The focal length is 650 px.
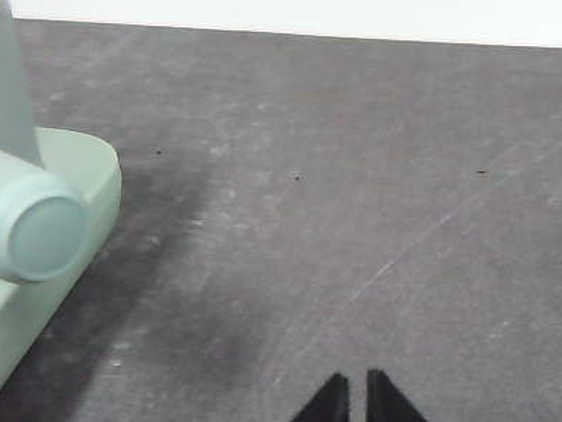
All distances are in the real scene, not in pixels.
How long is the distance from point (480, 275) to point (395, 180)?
4.31 inches

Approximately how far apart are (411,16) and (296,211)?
0.35 metres

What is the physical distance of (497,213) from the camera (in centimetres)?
38.6

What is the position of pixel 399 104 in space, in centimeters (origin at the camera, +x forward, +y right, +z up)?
(53.5, 9.8, 8.9)

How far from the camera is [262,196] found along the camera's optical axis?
41.2 centimetres

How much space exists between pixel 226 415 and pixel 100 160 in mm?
148

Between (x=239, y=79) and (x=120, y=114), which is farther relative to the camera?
(x=239, y=79)

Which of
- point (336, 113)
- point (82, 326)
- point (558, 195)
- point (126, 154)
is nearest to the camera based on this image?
point (82, 326)

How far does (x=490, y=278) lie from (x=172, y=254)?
0.17 meters

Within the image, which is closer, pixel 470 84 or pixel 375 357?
pixel 375 357

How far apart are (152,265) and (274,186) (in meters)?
0.10

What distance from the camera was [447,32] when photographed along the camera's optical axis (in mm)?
661

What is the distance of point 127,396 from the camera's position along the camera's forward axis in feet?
0.90

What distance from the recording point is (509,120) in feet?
1.65

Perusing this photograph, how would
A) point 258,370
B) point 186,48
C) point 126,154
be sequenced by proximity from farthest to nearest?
point 186,48, point 126,154, point 258,370

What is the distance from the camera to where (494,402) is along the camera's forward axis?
26.1 cm

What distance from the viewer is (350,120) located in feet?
1.67

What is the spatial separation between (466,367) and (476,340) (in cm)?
2.0

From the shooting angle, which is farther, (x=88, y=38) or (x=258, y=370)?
(x=88, y=38)

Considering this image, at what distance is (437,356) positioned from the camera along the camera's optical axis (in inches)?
11.24

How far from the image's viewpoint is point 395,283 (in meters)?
0.33

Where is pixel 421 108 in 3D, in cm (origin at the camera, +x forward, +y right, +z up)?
(52.6, 11.5, 8.4)

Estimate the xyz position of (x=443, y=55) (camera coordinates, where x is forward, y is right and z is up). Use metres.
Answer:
(0.635, 0.160, 0.154)
